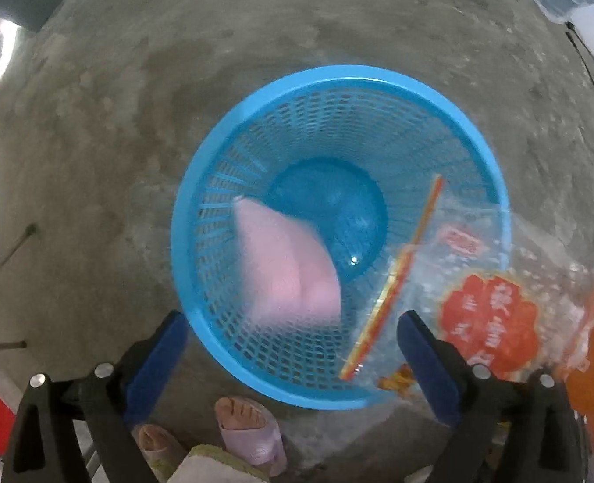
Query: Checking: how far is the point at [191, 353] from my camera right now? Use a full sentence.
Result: The point at [191, 353] has a depth from the camera of 39.3 centimeters.
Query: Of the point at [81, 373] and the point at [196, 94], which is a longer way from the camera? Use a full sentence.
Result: Depth comparison of the point at [81, 373] and the point at [196, 94]: the farther is the point at [81, 373].
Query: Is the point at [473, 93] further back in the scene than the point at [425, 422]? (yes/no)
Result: no
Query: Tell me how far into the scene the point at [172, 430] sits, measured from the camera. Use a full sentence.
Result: Relative to the camera, the point at [172, 430] sits at a depth of 43.7 centimeters.
